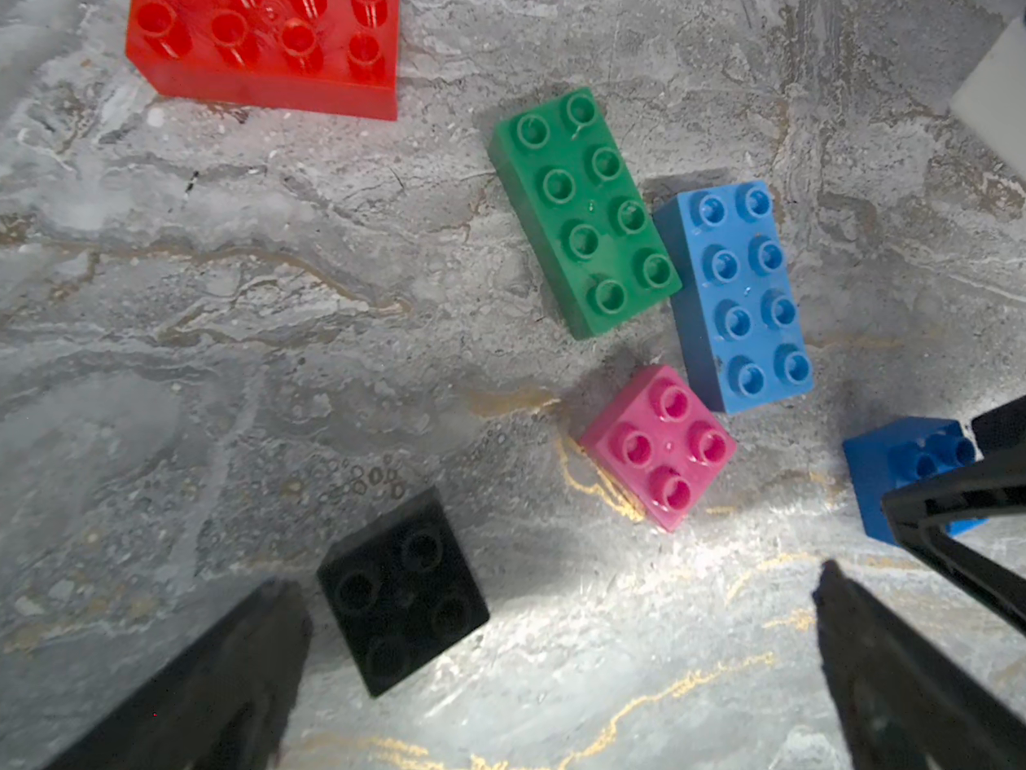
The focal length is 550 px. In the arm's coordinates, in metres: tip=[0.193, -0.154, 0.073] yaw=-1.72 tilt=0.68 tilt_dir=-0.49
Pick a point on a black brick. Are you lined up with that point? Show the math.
Black brick: pixel (401, 596)
Spot straight below the gripper: (503, 530)
Error right in the picture: about -0.028 m
Error up in the picture: about -0.008 m
Picture right, in the arm's axes = (cos(yaw), sin(yaw)) = (cos(-1.72), sin(-1.72)) = (-0.149, -0.989)
Picture up, in the arm's axes = (-sin(yaw), cos(yaw)) = (0.989, -0.149)
Move = error right * picture right + error up * picture up = -0.028 * (-0.149, -0.989) + (-0.008) * (0.989, -0.149) = (-0.004, 0.029) m
New position = tip + move = (0.193, -0.154) + (-0.004, 0.029) = (0.189, -0.125) m
Length of the move = sqrt((-0.004)^2 + 0.029^2) = 0.029 m
Lined up (within 0.02 m)? 0.029 >= 0.02, so no
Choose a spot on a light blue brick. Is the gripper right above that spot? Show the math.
Light blue brick: pixel (739, 294)
Spot straight below the gripper: (503, 530)
Error right in the picture: about 0.068 m
Error up in the picture: about 0.064 m
Picture right, in the arm's axes = (cos(yaw), sin(yaw)) = (cos(-1.72), sin(-1.72)) = (-0.149, -0.989)
Picture up, in the arm's axes = (-sin(yaw), cos(yaw)) = (0.989, -0.149)
Move = error right * picture right + error up * picture up = 0.068 * (-0.149, -0.989) + 0.064 * (0.989, -0.149) = (0.053, -0.077) m
New position = tip + move = (0.193, -0.154) + (0.053, -0.077) = (0.246, -0.231) m
Length of the move = sqrt(0.053^2 + (-0.077)^2) = 0.093 m
Lined up (within 0.02 m)? 0.093 >= 0.02, so no
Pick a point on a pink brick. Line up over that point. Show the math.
Pink brick: pixel (660, 446)
Spot straight below the gripper: (503, 530)
Error right in the picture: about 0.040 m
Error up in the picture: about 0.022 m
Picture right, in the arm's axes = (cos(yaw), sin(yaw)) = (cos(-1.72), sin(-1.72)) = (-0.149, -0.989)
Picture up, in the arm's axes = (-sin(yaw), cos(yaw)) = (0.989, -0.149)
Move = error right * picture right + error up * picture up = 0.040 * (-0.149, -0.989) + 0.022 * (0.989, -0.149) = (0.016, -0.043) m
New position = tip + move = (0.193, -0.154) + (0.016, -0.043) = (0.209, -0.197) m
Length of the move = sqrt(0.016^2 + (-0.043)^2) = 0.046 m
Lined up before moving (within 0.02 m)? 0.046 >= 0.02, so no
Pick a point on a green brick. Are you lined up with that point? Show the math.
Green brick: pixel (583, 214)
Spot straight below the gripper: (503, 530)
Error right in the picture: about 0.019 m
Error up in the picture: about 0.084 m
Picture right, in the arm's axes = (cos(yaw), sin(yaw)) = (cos(-1.72), sin(-1.72)) = (-0.149, -0.989)
Picture up, in the arm's axes = (-sin(yaw), cos(yaw)) = (0.989, -0.149)
Move = error right * picture right + error up * picture up = 0.019 * (-0.149, -0.989) + 0.084 * (0.989, -0.149) = (0.080, -0.031) m
New position = tip + move = (0.193, -0.154) + (0.080, -0.031) = (0.273, -0.185) m
Length of the move = sqrt(0.080^2 + (-0.031)^2) = 0.086 m
Lined up (within 0.02 m)? 0.086 >= 0.02, so no
